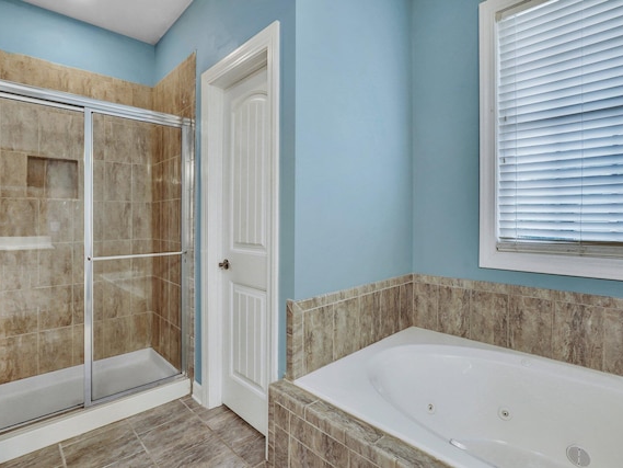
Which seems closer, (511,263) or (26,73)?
(511,263)

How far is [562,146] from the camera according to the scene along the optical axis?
1.60m

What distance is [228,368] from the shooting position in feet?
7.14

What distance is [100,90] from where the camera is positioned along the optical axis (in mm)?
2859

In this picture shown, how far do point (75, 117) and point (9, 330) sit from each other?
155 cm

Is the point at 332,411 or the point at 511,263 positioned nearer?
the point at 332,411

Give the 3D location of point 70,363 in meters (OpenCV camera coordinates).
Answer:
(-1.76, 0.95, 2.47)

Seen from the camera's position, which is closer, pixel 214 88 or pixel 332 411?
pixel 332 411

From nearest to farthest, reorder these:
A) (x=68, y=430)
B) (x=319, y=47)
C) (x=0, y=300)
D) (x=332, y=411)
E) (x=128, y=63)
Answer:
(x=332, y=411)
(x=319, y=47)
(x=68, y=430)
(x=0, y=300)
(x=128, y=63)

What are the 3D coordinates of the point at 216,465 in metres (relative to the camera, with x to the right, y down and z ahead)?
(-0.48, 1.16, 1.67)

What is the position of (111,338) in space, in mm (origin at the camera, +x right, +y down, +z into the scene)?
(-1477, 769, 2488)

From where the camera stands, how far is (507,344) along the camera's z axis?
5.83ft

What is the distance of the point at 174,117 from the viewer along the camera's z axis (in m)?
2.42

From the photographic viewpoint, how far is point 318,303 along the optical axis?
162cm

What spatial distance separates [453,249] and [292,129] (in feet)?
3.99

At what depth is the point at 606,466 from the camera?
132cm

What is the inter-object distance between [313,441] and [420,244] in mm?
1350

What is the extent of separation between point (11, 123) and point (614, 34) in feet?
11.1

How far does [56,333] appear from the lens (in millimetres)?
2518

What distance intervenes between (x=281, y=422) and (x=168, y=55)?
9.60 feet

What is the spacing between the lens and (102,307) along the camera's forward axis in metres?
2.42

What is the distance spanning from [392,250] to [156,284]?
1892 millimetres

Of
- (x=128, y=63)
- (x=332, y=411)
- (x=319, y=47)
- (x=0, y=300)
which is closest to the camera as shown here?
(x=332, y=411)
